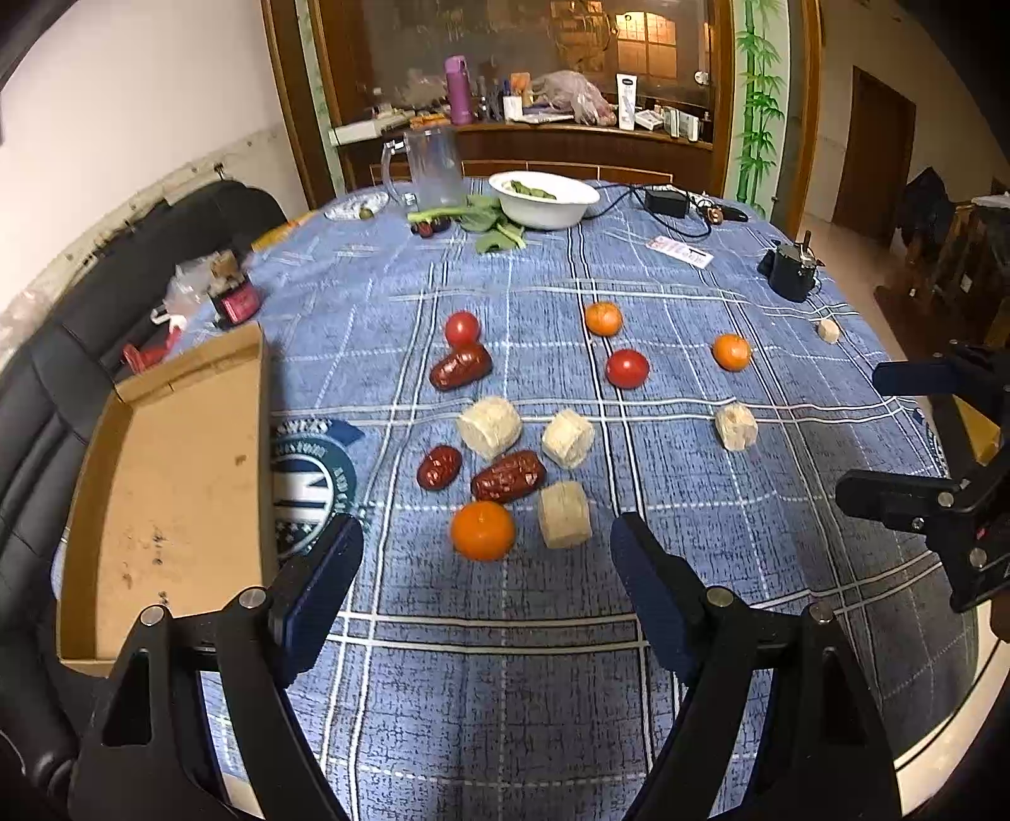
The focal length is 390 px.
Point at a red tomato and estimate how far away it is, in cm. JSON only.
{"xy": [625, 366], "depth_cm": 26.5}
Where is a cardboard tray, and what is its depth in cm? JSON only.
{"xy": [173, 506], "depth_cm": 22.4}
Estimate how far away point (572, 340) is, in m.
0.323
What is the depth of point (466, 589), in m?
0.191
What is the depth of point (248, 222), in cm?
108.0
